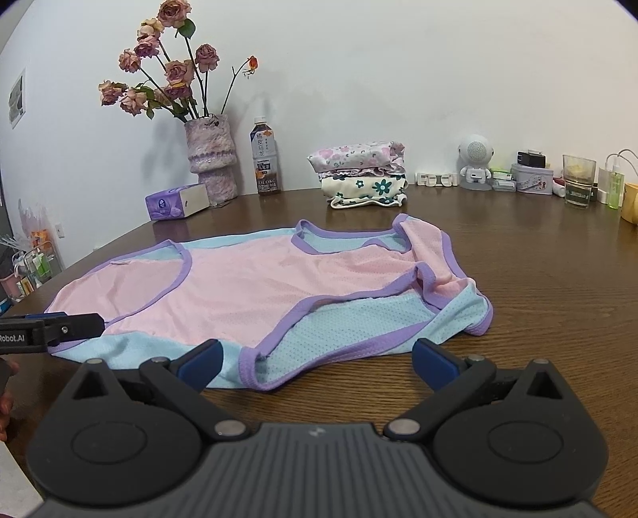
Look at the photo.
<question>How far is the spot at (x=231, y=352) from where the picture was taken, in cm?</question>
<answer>18.4cm.</answer>
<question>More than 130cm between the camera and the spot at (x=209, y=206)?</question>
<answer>No.</answer>
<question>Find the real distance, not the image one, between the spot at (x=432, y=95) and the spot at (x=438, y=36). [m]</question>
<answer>0.172m.</answer>
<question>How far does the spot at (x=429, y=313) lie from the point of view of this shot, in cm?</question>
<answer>21.5cm.</answer>
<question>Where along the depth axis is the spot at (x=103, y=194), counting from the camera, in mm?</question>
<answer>1013mm.</answer>
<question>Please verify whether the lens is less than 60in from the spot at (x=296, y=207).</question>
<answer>Yes.</answer>
